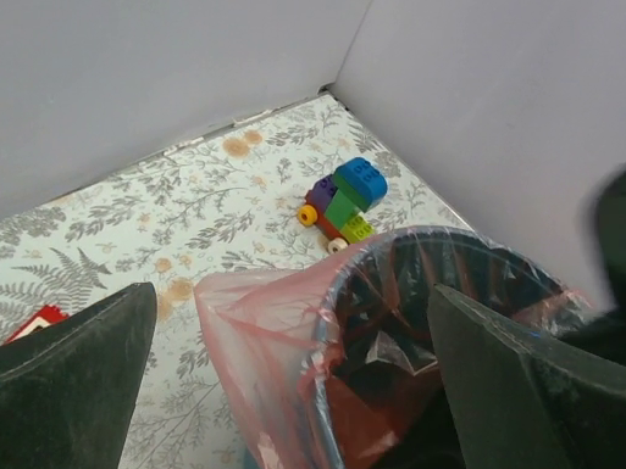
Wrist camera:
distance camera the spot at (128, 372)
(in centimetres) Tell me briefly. Approximately 12.6 centimeters.
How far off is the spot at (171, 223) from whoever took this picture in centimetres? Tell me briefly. Roughly 59.7 centimeters from the viewpoint.
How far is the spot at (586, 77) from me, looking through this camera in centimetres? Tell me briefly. Roughly 65.6 centimeters.
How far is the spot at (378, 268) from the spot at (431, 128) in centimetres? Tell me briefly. 57.0 centimeters
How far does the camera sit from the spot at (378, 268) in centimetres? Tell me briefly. About 31.6 centimeters.
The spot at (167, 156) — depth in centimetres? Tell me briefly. I'd say 65.6 centimeters.
